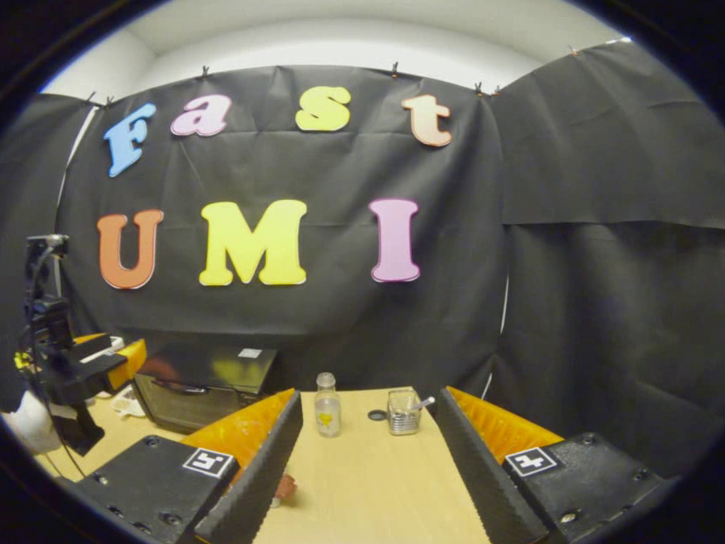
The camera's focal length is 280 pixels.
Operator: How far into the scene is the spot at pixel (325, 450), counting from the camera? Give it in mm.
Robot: Approx. 470 millimeters.
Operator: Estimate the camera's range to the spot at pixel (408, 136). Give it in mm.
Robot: Approx. 883 millimeters.
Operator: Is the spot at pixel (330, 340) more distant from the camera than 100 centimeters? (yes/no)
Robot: No.
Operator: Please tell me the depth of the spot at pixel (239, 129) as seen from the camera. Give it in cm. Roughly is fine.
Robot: Approx. 80 centimeters.
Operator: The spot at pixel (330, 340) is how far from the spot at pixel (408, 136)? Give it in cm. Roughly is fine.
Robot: Approx. 87 centimeters.
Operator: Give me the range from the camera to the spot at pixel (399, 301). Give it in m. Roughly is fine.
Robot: Approx. 0.88 meters.
